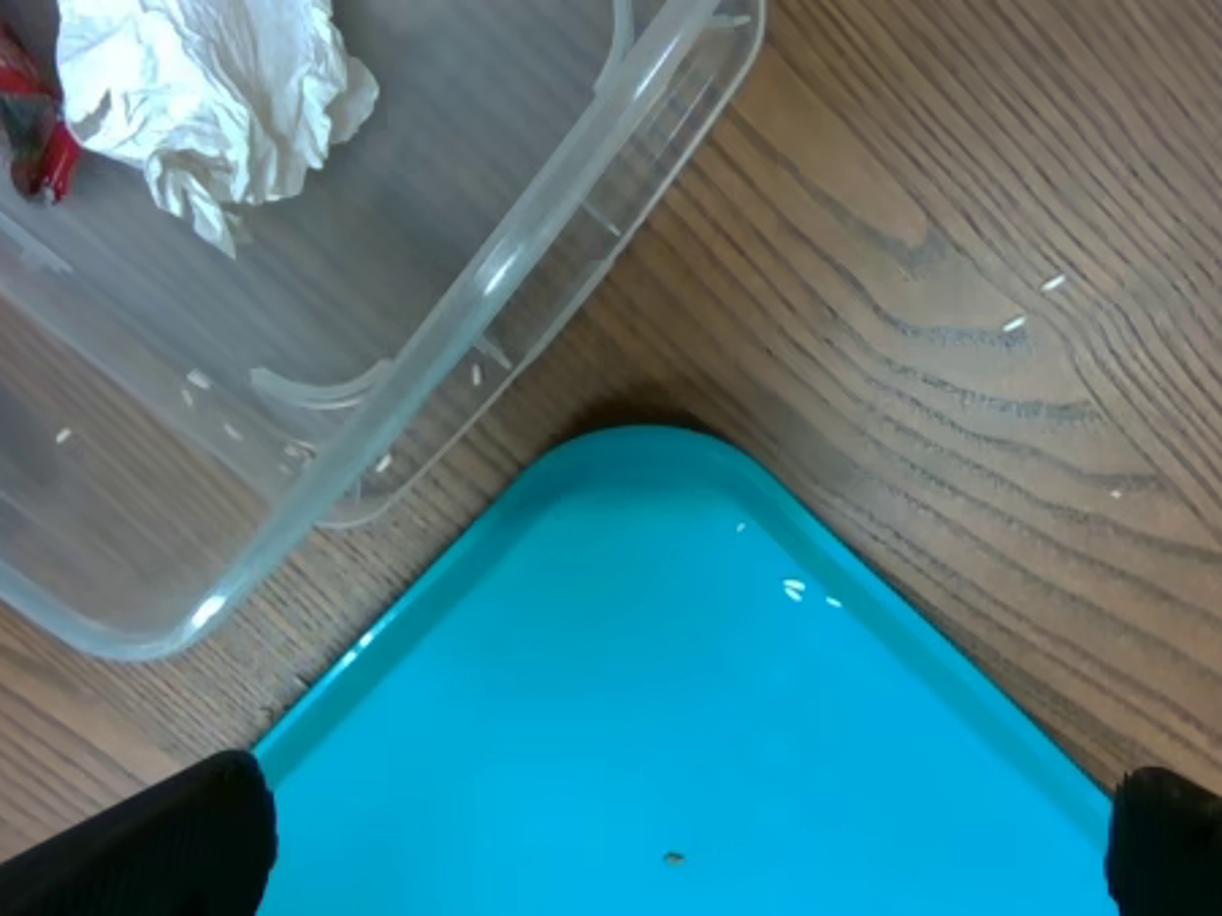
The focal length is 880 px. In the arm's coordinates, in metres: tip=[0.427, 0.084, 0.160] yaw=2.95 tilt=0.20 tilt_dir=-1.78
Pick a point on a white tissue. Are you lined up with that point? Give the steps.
White tissue: at (218, 90)
Where the gripper would land: (691, 467)
Gap right in the picture ≈ -0.103 m
Gap up in the picture ≈ 0.091 m
Picture right, in the arm's axes = (cos(yaw), sin(yaw)) = (cos(2.95), sin(2.95)) = (-0.982, 0.190)
Picture up, in the arm's axes = (-sin(yaw), cos(yaw)) = (-0.190, -0.982)
Move = gap right × picture right + gap up × picture up = -0.103 × (-0.982, 0.190) + 0.091 × (-0.190, -0.982) = (0.084, -0.109) m
Target = tip + move = (0.427, 0.084) + (0.084, -0.109) = (0.511, -0.025) m
Distance to move = √(0.084² + (-0.109)²) = 0.138 m
Lined up (within 0.02 m)? 0.138 ≥ 0.02, so no
